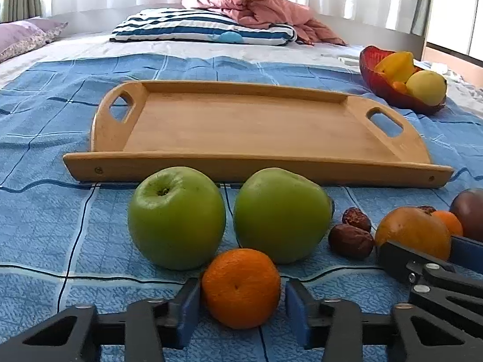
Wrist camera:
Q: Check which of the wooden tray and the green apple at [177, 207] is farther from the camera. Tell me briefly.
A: The wooden tray.
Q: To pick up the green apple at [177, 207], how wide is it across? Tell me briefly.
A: 54 mm
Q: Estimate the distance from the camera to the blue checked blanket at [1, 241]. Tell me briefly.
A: Roughly 181 mm.
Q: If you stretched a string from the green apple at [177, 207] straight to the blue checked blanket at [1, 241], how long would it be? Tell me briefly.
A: Just about 138 mm.
